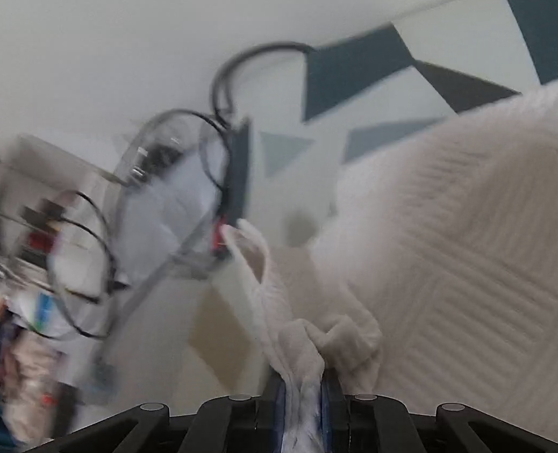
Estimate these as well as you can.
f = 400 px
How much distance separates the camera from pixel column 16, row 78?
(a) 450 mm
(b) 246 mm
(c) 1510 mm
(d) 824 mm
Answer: (a)
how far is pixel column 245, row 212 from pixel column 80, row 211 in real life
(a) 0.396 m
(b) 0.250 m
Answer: (a)
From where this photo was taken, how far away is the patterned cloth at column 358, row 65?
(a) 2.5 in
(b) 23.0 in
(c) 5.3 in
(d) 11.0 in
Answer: (d)
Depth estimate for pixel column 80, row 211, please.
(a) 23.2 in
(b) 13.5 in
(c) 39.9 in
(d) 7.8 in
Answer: (a)
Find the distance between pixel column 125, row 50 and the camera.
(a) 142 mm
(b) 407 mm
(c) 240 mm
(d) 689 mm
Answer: (b)
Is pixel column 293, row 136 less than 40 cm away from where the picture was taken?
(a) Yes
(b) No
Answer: (a)
